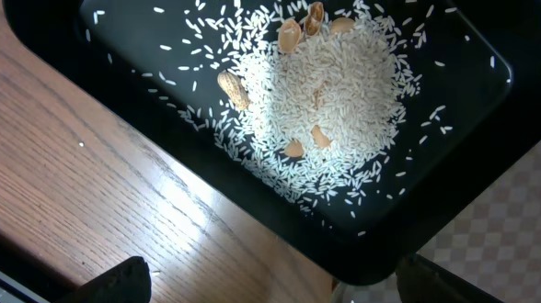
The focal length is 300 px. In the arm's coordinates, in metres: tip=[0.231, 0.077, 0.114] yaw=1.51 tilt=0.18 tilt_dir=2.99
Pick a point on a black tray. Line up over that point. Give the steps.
Black tray: at (505, 113)
Where the gripper would land: (268, 166)
Offset right in the image ~ 0.157 m
Offset up in the image ~ 0.041 m
Image right, in the arm's axes = (cos(yaw), sin(yaw)) = (cos(1.51), sin(1.51)) = (0.061, 0.998)
Image up, in the arm's axes = (-sin(yaw), cos(yaw)) = (-0.998, 0.061)
Move = offset right * image right + offset up * image up = 0.157 * (0.061, 0.998) + 0.041 * (-0.998, 0.061) = (-0.031, 0.159) m
Goal = tip + move = (0.231, 0.077) + (-0.031, 0.159) = (0.200, 0.236) m
Length of the move = sqrt((-0.031)**2 + 0.159**2) = 0.162 m
Lined up to begin with (within 0.02 m)? 0.162 >= 0.02, so no
